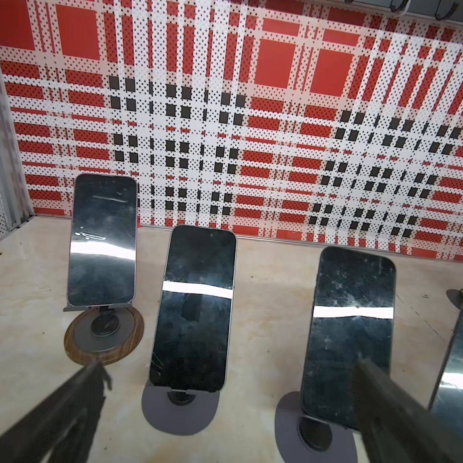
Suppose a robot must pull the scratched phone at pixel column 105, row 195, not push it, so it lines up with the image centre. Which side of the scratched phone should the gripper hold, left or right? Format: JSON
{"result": "right"}

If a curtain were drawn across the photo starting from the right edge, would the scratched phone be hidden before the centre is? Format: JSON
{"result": "no"}

